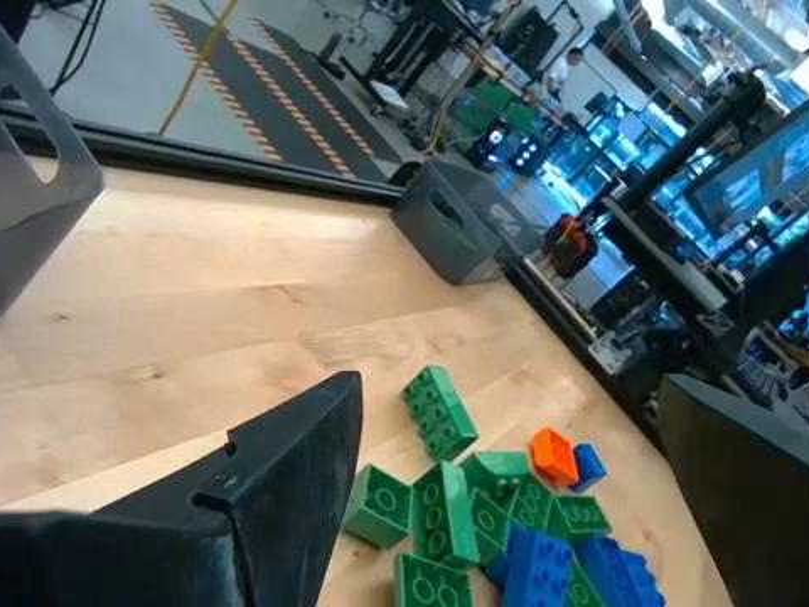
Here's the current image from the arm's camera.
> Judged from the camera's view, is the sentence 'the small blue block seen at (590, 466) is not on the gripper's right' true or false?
false
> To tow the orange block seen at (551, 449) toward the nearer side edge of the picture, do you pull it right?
yes
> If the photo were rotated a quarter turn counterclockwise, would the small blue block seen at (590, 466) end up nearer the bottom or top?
top
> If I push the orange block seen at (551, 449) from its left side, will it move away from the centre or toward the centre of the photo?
away from the centre
